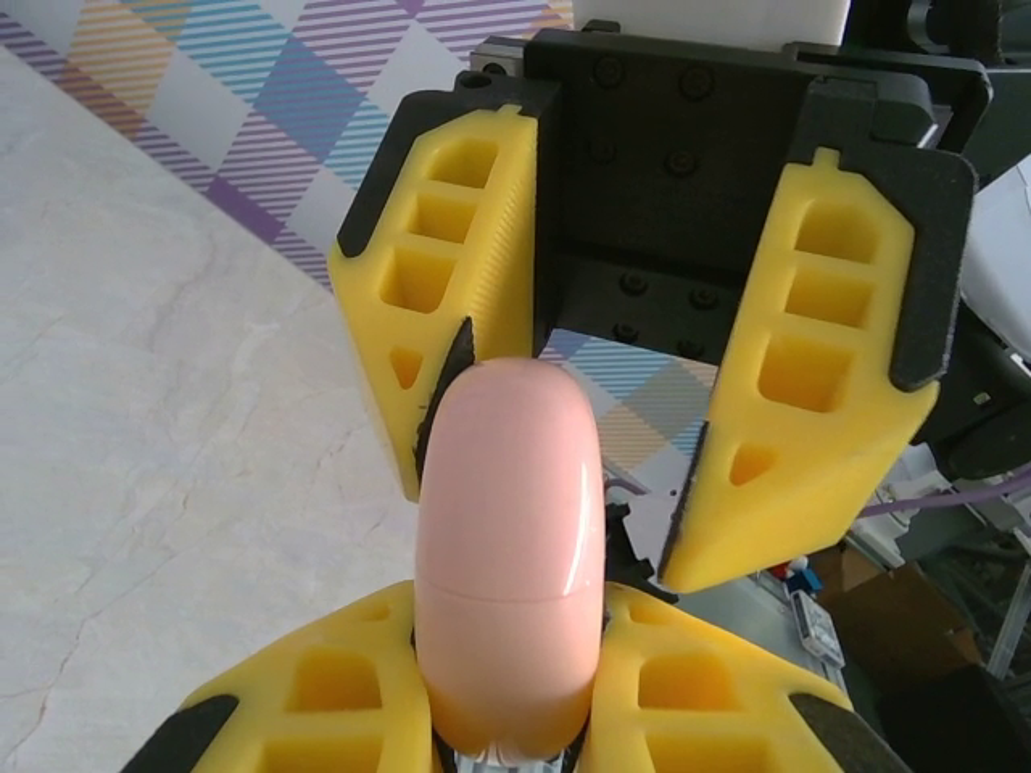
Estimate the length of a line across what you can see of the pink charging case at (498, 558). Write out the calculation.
Physical size ≈ 1.9 cm
Edges: (416, 558), (604, 558)
Apparent size = 604 − 416 = 188 px
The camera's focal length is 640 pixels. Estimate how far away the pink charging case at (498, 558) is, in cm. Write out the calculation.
Distance = focal length × physical size / apparent size = 640 × 1.9 / 188 = 6.5 cm
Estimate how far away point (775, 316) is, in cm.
8.5
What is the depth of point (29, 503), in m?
0.355
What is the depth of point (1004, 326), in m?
0.310
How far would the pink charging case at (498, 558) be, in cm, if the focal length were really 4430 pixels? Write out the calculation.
Distance = focal length × physical size / apparent size = 4430 × 1.9 / 188 = 44.8 cm
